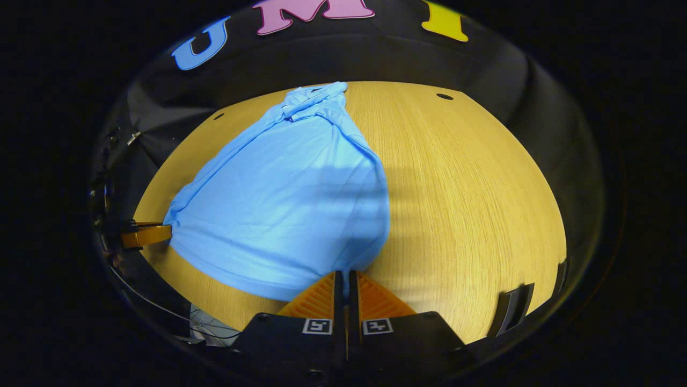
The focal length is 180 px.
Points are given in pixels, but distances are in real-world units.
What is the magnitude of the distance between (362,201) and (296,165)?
0.359 feet

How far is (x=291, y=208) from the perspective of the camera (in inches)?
7.05

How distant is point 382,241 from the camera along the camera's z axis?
0.148 m

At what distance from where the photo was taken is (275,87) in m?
0.498

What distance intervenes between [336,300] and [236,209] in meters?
0.172

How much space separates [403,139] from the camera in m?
0.236

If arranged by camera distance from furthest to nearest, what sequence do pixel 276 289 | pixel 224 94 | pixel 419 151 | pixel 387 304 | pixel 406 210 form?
1. pixel 224 94
2. pixel 419 151
3. pixel 406 210
4. pixel 276 289
5. pixel 387 304

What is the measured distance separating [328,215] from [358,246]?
0.047 m

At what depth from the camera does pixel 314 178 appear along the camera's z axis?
7.95 inches

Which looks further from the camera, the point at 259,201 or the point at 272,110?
the point at 272,110

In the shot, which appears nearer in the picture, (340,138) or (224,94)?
(340,138)

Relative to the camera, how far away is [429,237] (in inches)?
5.67

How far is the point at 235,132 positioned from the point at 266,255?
36.4 cm

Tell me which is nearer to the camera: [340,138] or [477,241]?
[477,241]

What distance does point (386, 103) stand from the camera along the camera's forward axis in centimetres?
32.7

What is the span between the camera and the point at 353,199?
0.582 ft

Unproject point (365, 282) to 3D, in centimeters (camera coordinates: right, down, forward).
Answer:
(1.6, 7.3, 11.5)

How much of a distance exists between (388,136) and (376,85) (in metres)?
0.364

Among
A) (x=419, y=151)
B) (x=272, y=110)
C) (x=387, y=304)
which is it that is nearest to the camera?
(x=387, y=304)

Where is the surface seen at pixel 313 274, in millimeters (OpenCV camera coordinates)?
(-27, 76, 137)

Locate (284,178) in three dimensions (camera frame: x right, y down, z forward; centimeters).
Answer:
(-7.7, -2.8, 20.8)

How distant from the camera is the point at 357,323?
6.7 cm

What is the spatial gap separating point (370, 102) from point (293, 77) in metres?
0.376
